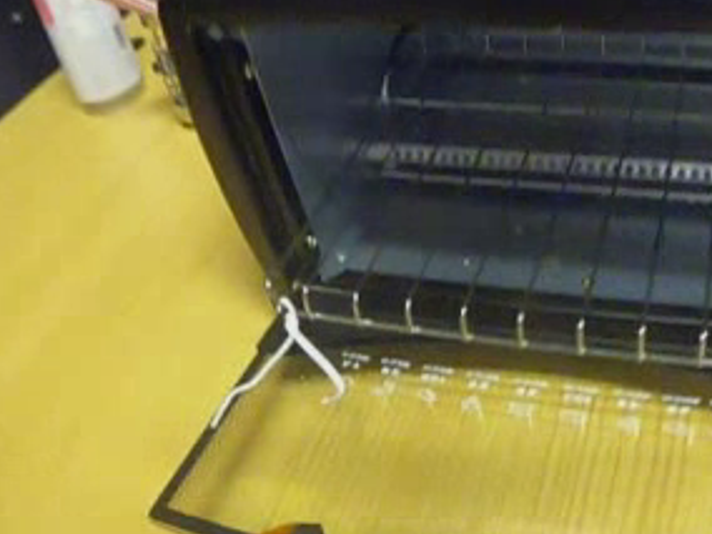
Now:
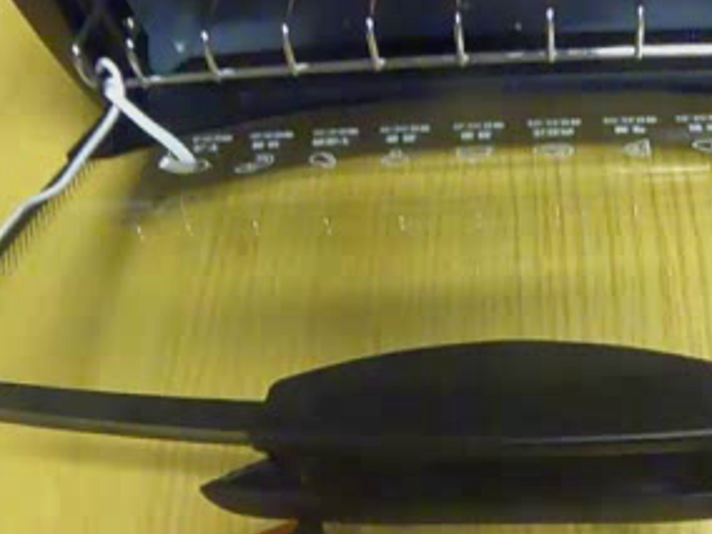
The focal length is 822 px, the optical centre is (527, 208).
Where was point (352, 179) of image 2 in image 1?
[452, 382]
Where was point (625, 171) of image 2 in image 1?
[651, 408]
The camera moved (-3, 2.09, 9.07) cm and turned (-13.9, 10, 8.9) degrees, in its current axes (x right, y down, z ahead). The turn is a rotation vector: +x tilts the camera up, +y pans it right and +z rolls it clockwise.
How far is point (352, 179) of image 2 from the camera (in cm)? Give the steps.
Match in image 1: (452, 382)
Lens distortion: too large to triangulate
Estimated depth ≈ 25.6 cm
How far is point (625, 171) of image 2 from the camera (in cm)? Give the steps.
Match in image 1: (651, 408)
Lens distortion: too large to triangulate
Estimated depth ≈ 25.1 cm
